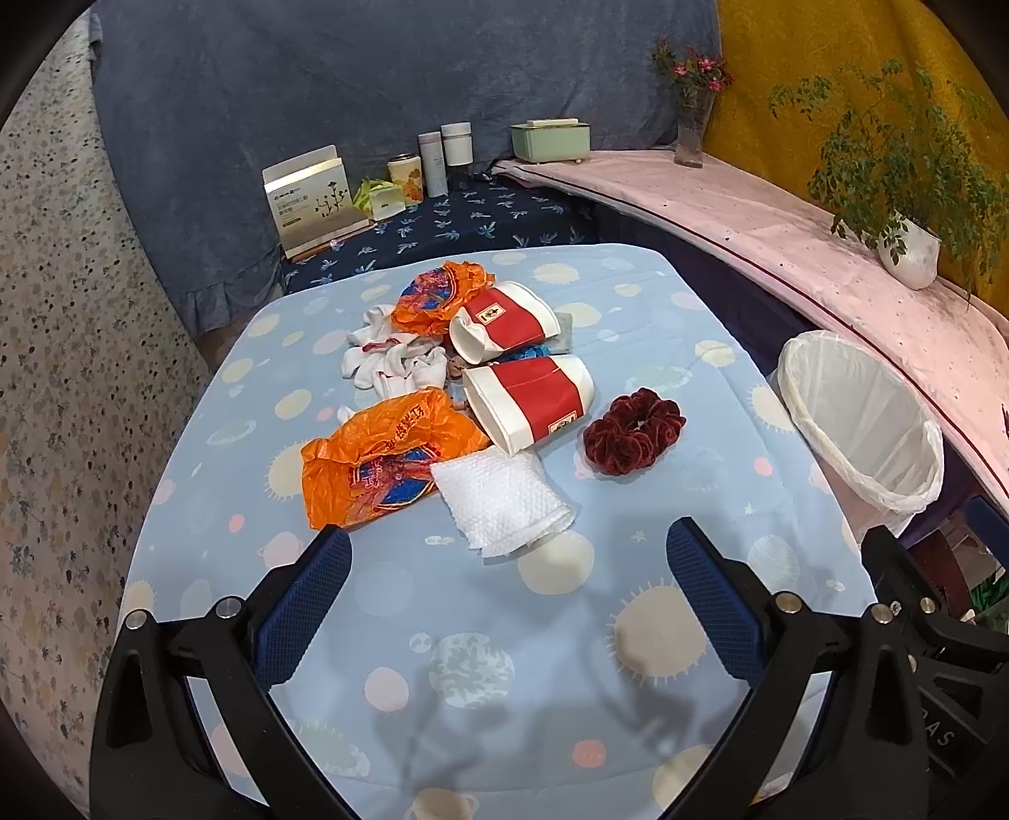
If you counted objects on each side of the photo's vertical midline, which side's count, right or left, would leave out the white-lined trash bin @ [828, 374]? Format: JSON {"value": "left"}
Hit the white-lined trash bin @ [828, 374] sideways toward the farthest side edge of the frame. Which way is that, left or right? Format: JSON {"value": "left"}
